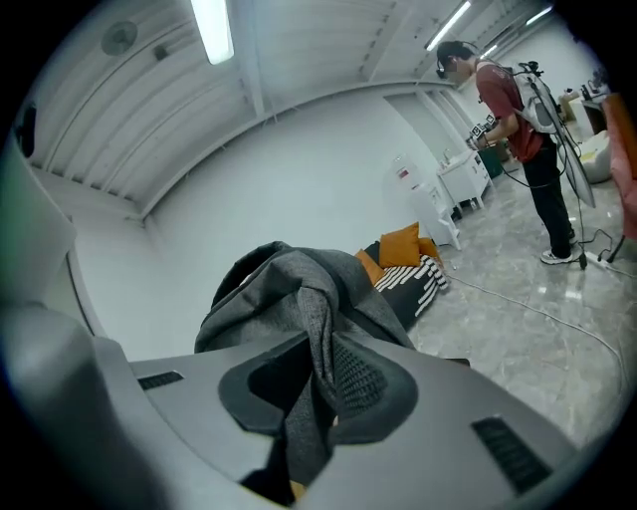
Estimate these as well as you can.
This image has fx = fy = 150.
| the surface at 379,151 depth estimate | 7.4ft |
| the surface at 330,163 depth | 7.0ft |
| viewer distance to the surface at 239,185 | 6.4ft |
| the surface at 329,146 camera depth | 7.0ft |
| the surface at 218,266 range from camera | 6.2ft |
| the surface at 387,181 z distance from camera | 7.4ft |
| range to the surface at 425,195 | 6.4ft |
